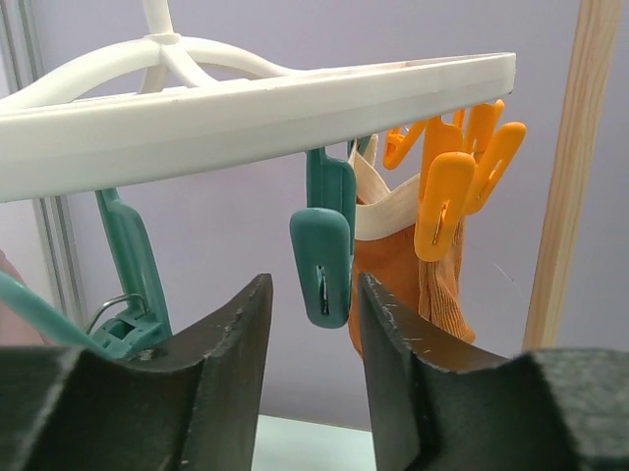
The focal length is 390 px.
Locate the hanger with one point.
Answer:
[246, 108]

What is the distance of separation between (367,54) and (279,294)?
1.126 feet

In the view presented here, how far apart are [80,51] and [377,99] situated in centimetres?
56.3

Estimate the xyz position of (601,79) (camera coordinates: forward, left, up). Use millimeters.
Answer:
(267, -202, 108)

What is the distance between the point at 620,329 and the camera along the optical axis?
471 millimetres

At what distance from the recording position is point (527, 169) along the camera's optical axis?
45.0 cm

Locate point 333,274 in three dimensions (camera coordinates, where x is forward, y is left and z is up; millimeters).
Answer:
(128, -6, -14)

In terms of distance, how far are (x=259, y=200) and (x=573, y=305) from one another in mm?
429

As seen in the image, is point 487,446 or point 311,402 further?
point 311,402

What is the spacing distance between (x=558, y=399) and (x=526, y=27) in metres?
0.50

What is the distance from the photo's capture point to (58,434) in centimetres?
3.3

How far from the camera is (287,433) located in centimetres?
54.5

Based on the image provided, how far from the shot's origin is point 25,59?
52.9 cm

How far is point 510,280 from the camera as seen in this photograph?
1.597 ft

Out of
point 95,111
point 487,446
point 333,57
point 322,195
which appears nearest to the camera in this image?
point 487,446

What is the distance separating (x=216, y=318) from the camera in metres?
0.10

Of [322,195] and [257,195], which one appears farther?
[257,195]

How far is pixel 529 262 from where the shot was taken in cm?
47.5
